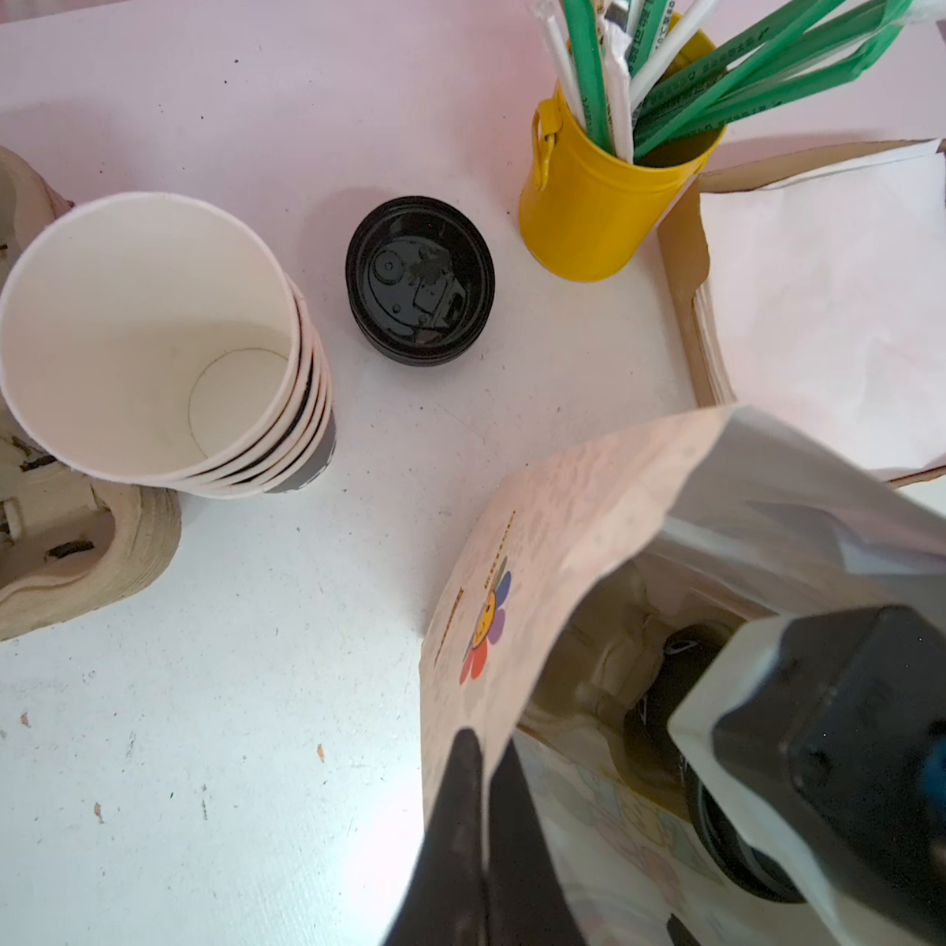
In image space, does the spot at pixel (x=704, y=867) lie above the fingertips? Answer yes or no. No
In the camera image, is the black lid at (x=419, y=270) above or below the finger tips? Above
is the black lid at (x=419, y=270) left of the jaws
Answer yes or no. Yes
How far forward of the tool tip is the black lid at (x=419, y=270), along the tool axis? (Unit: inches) About 11 inches
